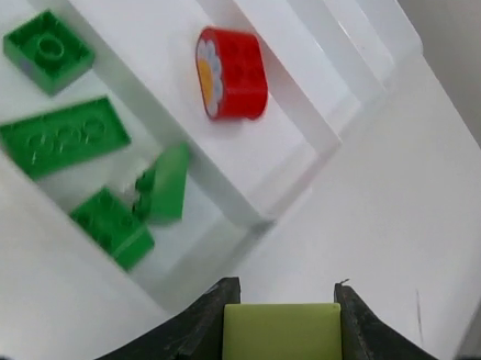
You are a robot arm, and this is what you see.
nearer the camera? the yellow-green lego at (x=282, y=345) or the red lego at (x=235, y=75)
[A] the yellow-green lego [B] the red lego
[A] the yellow-green lego
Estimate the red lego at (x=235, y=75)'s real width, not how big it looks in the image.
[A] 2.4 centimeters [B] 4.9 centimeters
[B] 4.9 centimeters
